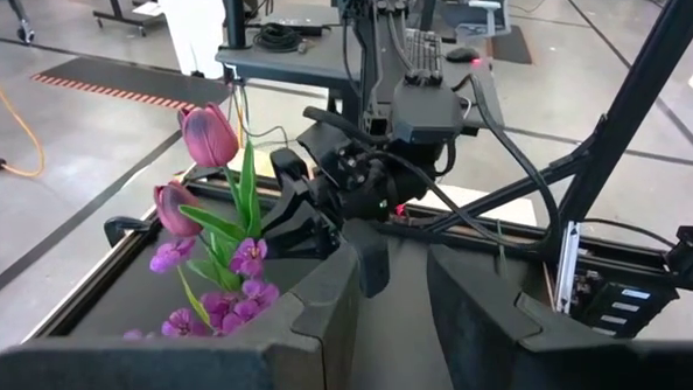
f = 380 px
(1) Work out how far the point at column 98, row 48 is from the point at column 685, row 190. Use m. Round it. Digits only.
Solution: 4.9
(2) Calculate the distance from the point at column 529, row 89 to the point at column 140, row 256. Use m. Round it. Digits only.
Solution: 3.8
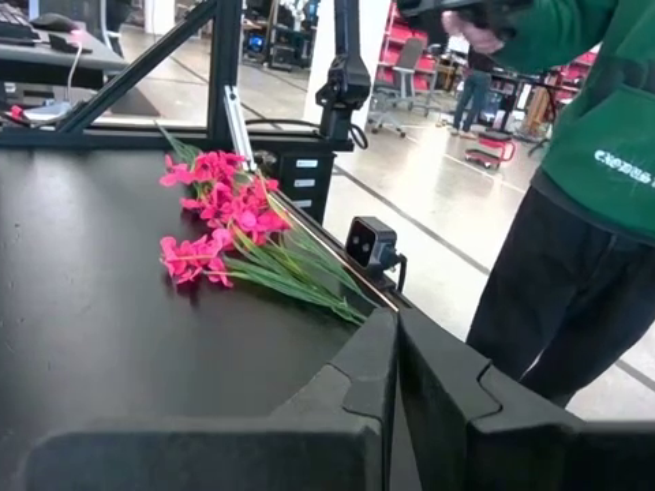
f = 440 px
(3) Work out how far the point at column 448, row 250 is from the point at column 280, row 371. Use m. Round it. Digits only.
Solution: 2.6
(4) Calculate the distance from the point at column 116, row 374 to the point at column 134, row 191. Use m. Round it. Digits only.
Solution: 0.3
